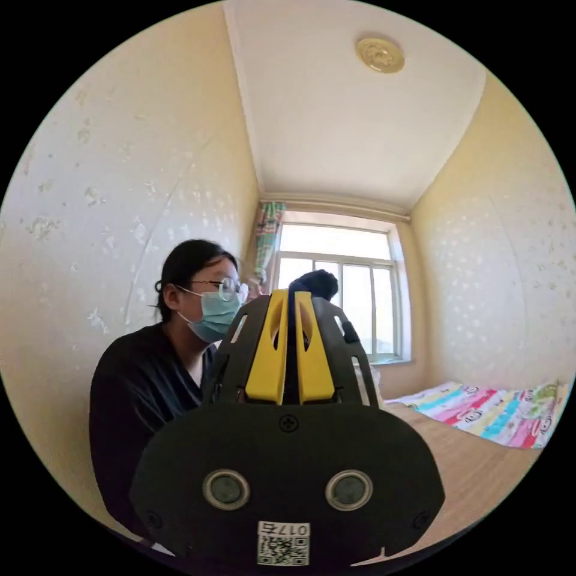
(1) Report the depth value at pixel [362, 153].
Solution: 1.450 meters
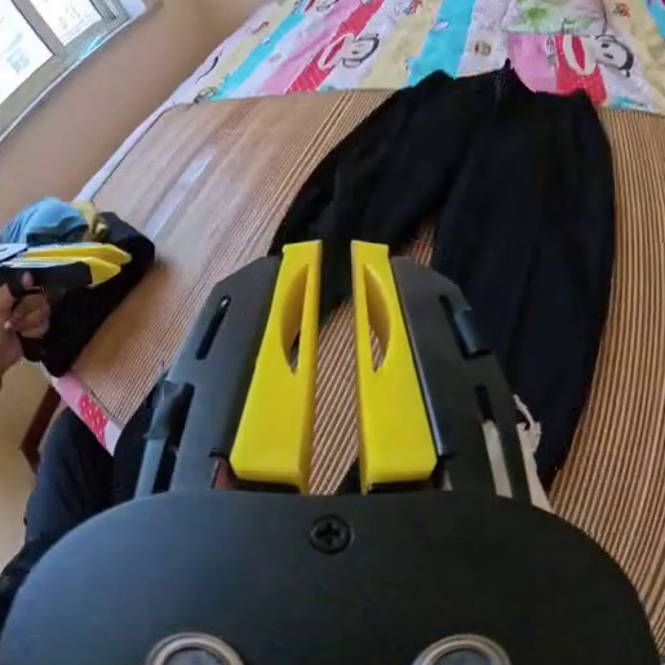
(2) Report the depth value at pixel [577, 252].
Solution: 0.419 meters
